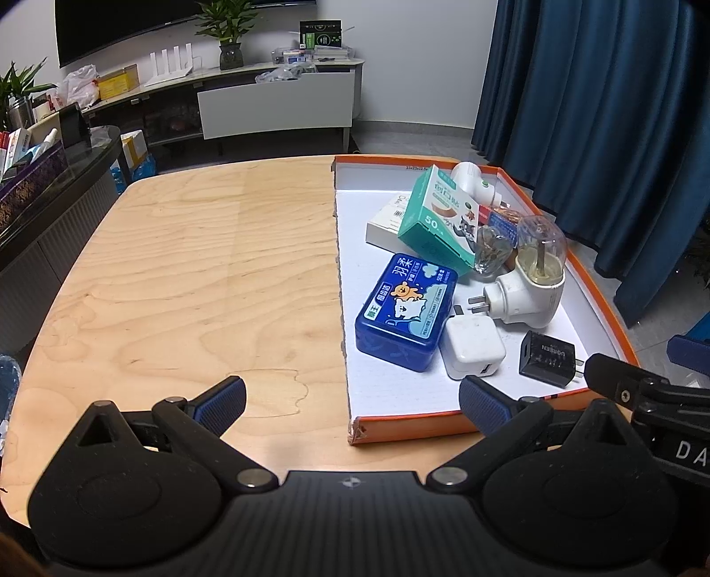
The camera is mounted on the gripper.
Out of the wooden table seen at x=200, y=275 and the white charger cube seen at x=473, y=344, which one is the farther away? The wooden table is further away.
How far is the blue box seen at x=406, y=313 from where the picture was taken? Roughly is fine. Somewhere near 24 cm.
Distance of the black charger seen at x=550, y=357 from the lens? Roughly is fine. I'd say 23 cm.
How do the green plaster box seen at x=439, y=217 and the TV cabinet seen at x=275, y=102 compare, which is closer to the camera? Going with the green plaster box.
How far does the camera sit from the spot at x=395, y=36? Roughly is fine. Looks like 127 cm.
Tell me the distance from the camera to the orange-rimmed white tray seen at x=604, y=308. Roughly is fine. It's roughly 24 cm from the lens.
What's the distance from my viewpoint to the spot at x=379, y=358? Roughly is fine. The depth is 25 cm.
